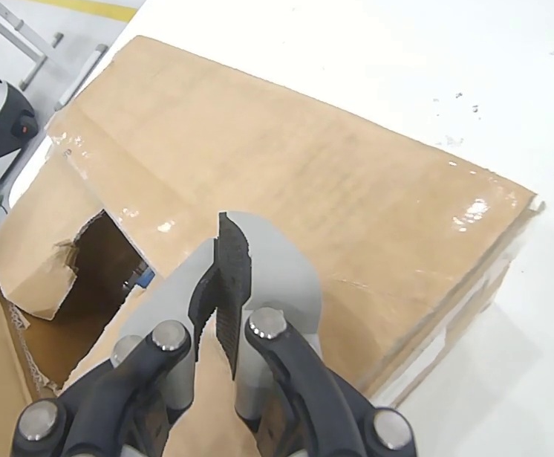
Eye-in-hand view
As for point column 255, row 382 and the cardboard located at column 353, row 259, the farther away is the cardboard located at column 353, row 259.
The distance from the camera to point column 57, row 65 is 211.6 cm.
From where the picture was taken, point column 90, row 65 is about 188.4 cm away.
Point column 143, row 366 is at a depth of 7.4 cm.
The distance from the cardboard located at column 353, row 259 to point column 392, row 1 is 37.7 cm.
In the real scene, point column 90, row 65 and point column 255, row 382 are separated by 228.9 cm, point to point.
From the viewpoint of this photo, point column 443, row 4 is 36.9 cm away.
